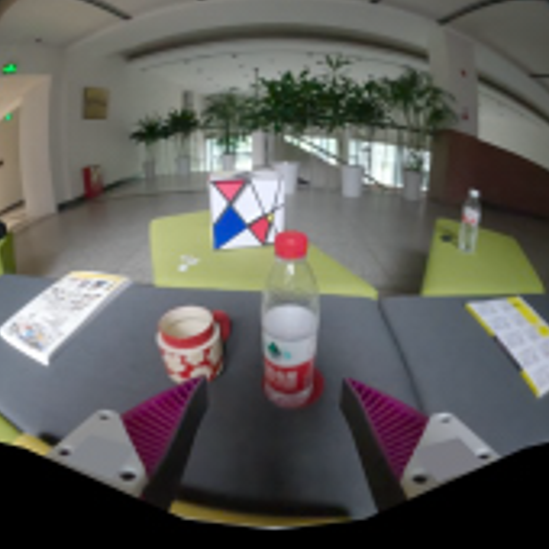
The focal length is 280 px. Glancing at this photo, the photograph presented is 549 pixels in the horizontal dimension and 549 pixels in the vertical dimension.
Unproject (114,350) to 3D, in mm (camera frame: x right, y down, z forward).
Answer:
(-287, 136, 436)

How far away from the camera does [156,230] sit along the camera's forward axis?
3.461ft

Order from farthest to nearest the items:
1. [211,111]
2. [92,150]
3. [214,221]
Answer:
[211,111] → [92,150] → [214,221]

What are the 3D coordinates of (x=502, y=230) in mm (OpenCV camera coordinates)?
(2797, -533, 2577)

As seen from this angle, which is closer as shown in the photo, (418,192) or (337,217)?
(337,217)

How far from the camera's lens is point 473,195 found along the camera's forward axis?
30.56 inches

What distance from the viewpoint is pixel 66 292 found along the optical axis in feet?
1.916

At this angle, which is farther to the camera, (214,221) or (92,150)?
(92,150)

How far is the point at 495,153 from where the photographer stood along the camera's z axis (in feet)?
10.599

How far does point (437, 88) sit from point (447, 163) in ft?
3.866

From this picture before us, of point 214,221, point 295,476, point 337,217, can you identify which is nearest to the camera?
point 295,476

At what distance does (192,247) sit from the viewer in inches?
34.37

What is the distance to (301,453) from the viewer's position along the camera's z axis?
287 millimetres

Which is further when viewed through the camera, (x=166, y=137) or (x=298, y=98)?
(x=166, y=137)

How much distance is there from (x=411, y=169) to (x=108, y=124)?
5.553 metres

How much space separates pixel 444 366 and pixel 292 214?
2437mm

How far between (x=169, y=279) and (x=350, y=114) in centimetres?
340.7

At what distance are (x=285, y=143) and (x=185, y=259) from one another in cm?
452.0

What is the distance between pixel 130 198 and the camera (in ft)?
12.657

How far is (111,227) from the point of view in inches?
98.04

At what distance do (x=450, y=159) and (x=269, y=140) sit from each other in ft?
9.175

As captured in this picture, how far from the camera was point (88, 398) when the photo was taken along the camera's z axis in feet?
1.079

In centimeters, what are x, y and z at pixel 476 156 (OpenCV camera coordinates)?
(319.0, -186.0, 329.4)
